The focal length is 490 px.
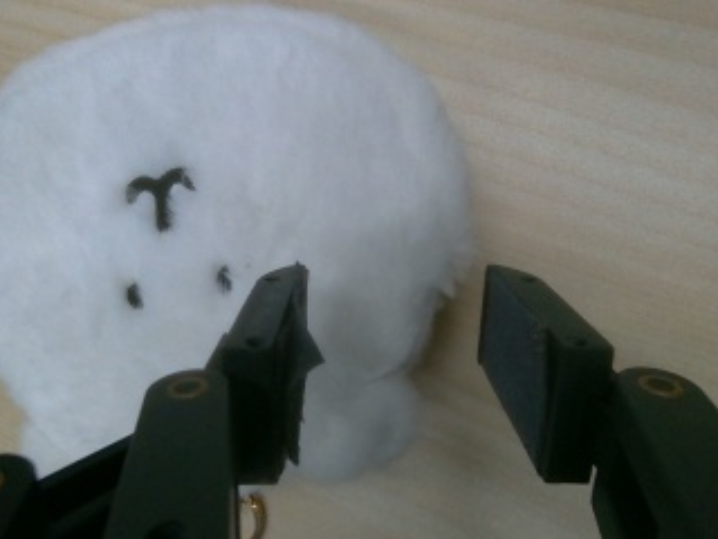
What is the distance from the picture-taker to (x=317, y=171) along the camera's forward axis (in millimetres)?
131

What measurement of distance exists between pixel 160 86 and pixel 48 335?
0.082 m

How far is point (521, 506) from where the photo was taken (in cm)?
14.3

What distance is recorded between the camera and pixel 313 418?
0.443ft

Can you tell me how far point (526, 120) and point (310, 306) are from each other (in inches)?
3.09

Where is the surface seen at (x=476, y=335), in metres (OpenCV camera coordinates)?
(0.035, 0.019, 0.144)

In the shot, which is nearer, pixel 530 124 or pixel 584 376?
pixel 584 376

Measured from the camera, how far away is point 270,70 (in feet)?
0.430

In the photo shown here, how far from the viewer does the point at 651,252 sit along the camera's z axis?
131mm

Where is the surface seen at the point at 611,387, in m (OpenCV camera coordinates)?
(0.036, 0.017, 0.070)

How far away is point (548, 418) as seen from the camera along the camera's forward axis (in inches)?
2.92

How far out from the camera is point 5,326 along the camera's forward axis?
0.472ft

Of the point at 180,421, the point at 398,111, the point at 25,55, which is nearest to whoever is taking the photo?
the point at 180,421

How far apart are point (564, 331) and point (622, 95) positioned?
0.087 m

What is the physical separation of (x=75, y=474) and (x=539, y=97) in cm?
13.4

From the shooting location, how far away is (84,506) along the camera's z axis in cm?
6.0

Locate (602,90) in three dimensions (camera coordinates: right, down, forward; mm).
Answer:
(65, -48, 130)

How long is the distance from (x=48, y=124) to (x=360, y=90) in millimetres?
93

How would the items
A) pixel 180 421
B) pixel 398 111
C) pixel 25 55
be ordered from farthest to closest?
pixel 25 55
pixel 398 111
pixel 180 421

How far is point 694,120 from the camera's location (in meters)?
0.126

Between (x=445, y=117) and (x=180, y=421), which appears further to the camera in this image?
(x=445, y=117)

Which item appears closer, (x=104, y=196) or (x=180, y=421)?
(x=180, y=421)

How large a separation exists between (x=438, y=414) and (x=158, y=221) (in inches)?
4.00
